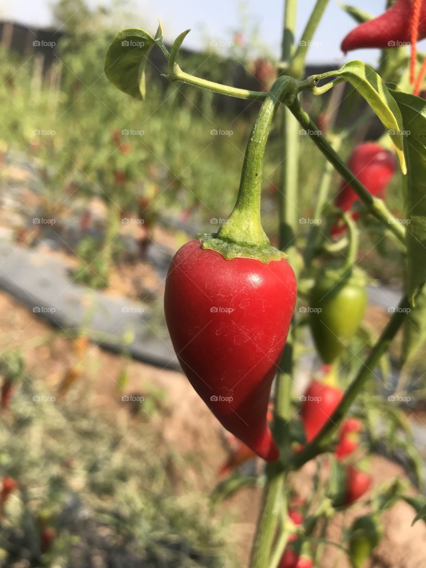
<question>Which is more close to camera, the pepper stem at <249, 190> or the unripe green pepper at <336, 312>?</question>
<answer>pepper stem</answer>
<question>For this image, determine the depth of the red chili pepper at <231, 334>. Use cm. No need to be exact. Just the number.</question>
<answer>18</answer>
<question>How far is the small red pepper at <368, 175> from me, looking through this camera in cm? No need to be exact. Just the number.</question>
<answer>30</answer>
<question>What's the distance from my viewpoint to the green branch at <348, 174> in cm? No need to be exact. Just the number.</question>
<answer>19</answer>
